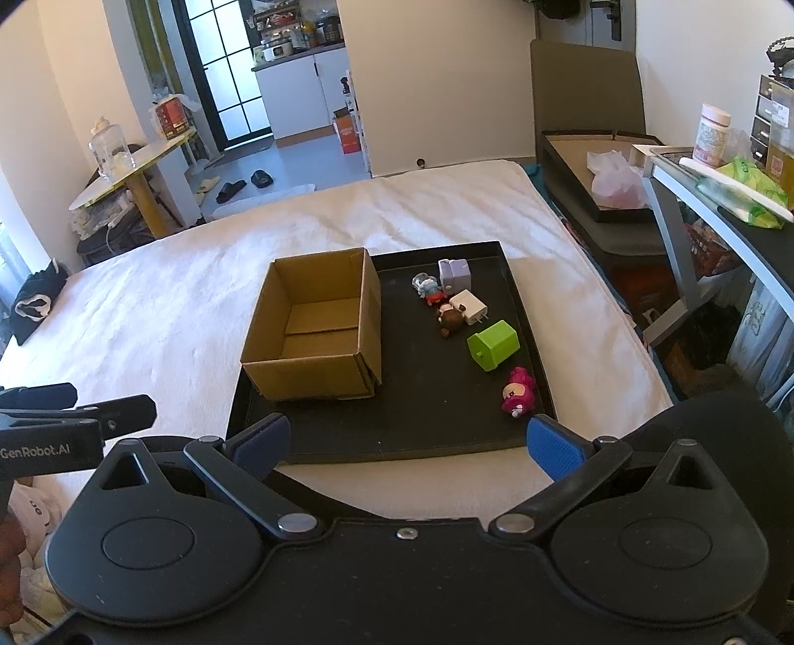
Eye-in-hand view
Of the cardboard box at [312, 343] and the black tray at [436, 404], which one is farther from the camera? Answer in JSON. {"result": "cardboard box"}
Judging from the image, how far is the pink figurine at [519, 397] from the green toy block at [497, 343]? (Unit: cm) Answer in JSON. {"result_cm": 7.7}
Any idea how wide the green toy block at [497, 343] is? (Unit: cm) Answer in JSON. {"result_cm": 4.7}
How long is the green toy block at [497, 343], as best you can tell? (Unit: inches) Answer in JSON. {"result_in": 2.7}
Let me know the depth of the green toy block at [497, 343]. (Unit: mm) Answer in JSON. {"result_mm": 465}
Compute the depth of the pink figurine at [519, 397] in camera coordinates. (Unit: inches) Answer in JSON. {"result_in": 16.8}
